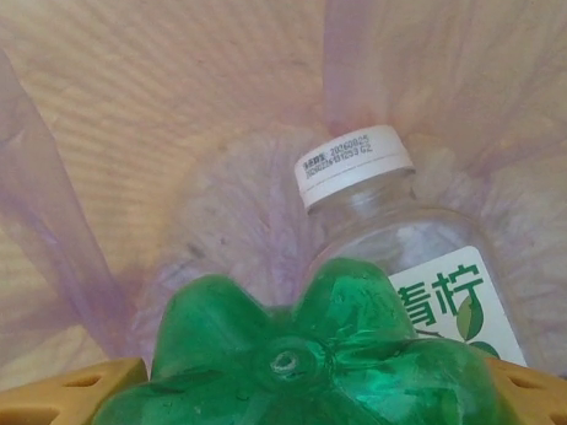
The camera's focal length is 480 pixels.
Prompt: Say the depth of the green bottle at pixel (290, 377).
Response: 6.8 centimetres

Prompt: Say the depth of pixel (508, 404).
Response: 7.1 centimetres

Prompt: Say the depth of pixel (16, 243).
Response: 14.3 centimetres

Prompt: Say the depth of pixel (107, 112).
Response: 13.7 centimetres

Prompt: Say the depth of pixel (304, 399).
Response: 6.5 centimetres

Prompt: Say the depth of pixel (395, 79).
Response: 13.1 centimetres

